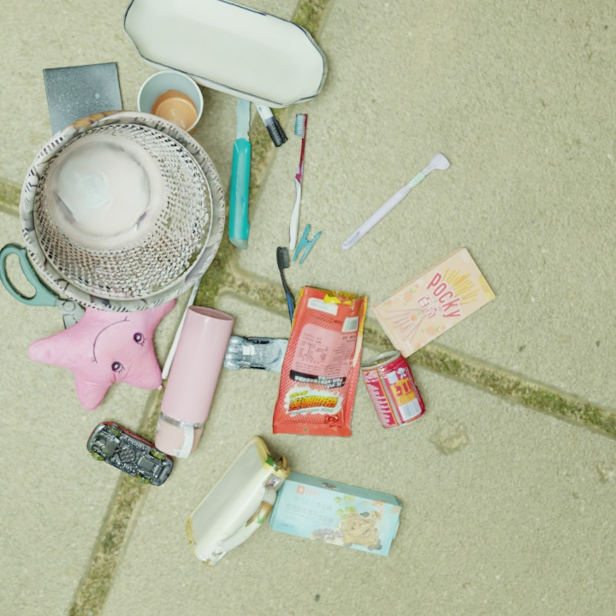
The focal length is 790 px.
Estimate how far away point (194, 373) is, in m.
1.012
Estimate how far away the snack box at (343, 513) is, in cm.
110.2
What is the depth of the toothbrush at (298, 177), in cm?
107.5
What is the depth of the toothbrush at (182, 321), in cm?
106.7
